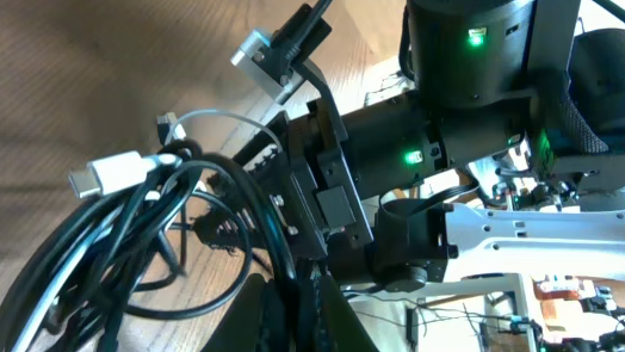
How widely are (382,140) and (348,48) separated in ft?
1.969

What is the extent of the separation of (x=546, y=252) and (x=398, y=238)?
0.419 feet

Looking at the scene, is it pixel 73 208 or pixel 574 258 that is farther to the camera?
pixel 574 258

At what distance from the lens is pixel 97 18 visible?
1.058 ft

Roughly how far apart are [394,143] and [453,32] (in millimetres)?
70

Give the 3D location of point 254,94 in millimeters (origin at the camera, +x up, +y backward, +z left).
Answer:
(102, -481, 73)

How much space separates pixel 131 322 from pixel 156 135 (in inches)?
6.22

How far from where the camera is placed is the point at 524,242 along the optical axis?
357 millimetres

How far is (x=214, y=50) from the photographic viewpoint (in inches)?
17.29

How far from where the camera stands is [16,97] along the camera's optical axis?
25.6 cm

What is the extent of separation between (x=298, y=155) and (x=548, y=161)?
0.419ft

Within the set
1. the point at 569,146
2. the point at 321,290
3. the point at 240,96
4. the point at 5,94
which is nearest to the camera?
the point at 321,290

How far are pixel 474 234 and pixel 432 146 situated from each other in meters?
0.185

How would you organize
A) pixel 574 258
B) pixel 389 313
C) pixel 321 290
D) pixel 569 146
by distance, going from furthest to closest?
1. pixel 389 313
2. pixel 574 258
3. pixel 569 146
4. pixel 321 290

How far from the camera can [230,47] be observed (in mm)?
466

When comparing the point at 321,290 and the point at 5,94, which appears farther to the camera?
the point at 5,94

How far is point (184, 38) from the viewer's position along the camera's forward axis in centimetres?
40.4

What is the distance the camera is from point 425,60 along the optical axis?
0.185 m

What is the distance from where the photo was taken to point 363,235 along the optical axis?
8.39 inches

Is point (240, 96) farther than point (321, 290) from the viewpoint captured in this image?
Yes

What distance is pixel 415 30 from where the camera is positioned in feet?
0.582

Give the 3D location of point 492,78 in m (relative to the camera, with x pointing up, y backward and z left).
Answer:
(0.045, -0.181, -0.083)

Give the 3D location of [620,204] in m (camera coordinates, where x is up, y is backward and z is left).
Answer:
(-0.026, -0.371, -0.286)
